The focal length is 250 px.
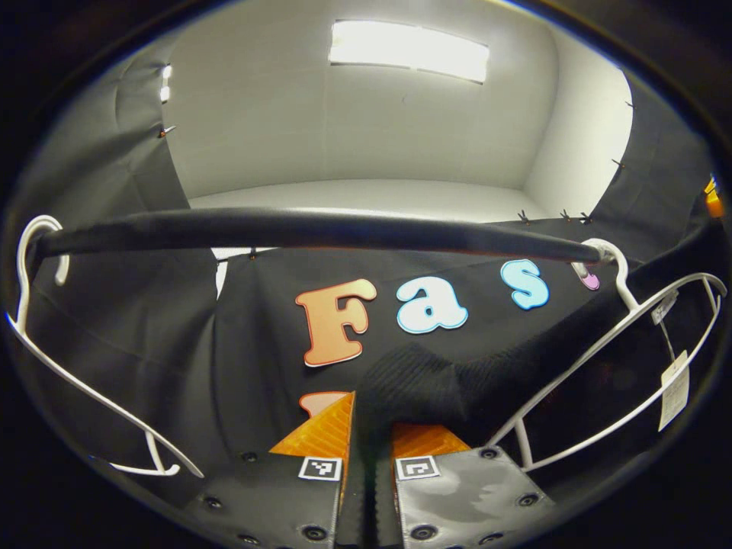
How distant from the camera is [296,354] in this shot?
2.407 feet

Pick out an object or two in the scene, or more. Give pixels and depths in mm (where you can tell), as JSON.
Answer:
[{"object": "black knitted garment", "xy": [430, 385]}, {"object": "black horizontal rail", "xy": [308, 228], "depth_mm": 97}, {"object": "white wire hanger", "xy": [613, 358]}, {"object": "small white paper tag", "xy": [675, 389]}]

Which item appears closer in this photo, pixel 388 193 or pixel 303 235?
pixel 303 235

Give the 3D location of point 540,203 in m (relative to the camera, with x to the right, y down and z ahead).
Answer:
(1.820, -0.848, 1.977)

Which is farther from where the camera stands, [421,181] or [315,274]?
[421,181]

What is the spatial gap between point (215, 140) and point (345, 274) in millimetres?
1510

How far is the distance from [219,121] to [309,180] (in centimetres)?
96.9

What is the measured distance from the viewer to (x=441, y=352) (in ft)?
2.29

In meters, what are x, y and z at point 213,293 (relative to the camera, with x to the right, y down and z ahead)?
(-0.610, 0.083, 0.834)

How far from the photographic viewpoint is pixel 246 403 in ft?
1.97

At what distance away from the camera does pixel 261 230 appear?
0.306 ft

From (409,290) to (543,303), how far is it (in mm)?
537

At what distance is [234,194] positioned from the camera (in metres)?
1.62

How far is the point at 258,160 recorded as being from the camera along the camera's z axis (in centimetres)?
153.5

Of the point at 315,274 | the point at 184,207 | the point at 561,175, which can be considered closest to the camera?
the point at 184,207

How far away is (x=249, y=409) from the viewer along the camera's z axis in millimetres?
592

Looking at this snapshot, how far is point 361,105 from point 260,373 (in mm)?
1879

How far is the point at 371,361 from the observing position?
0.71 m
